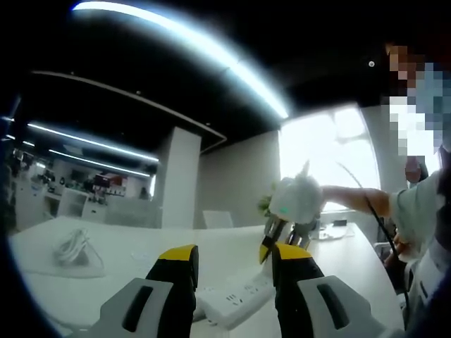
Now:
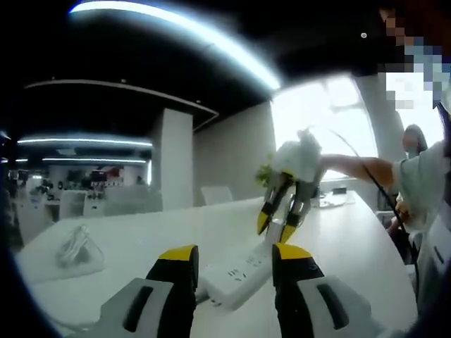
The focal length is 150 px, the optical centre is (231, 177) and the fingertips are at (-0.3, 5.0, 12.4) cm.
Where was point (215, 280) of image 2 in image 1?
[213, 302]
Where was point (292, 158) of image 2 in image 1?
[290, 194]
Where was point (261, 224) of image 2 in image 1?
[262, 256]
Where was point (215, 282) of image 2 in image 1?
[213, 303]
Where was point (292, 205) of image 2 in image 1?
[291, 239]
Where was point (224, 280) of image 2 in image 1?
[222, 303]
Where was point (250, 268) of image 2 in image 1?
[247, 295]
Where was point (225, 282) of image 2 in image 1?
[223, 305]
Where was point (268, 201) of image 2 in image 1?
[268, 234]
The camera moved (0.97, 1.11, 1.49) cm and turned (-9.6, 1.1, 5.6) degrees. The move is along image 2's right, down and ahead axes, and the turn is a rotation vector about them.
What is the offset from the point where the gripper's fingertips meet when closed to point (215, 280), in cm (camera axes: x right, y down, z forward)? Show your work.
In image 1: (213, 302)
Lens distortion: too large to triangulate
Estimated depth ~ 16.2 cm
Right of the camera ~ -2.1 cm
Down from the camera ~ 13.6 cm
From the fingertips = (right, down, depth) - fingertips = (-2.1, 13.6, 16.2) - (-0.3, 5.0, 12.4) = (-1.8, 8.6, 3.8) cm
Between the fingers? no
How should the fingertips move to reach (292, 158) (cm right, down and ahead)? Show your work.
In image 1: (290, 194)
Lens distortion: small
With the camera's turn undone = (290, 194) rotated by (9.6, -1.1, -5.6) degrees = (287, 163)
Parallax in x = 287 - 292 = -5 px, too small to triangulate
Estimated depth ~ 21.4 cm
Right of the camera ~ 9.2 cm
Down from the camera ~ -2.9 cm
From the fingertips = (right, down, depth) - fingertips = (9.2, -2.9, 21.4) - (-0.3, 5.0, 12.4) = (9.5, -7.9, 9.0) cm
Between the fingers? no
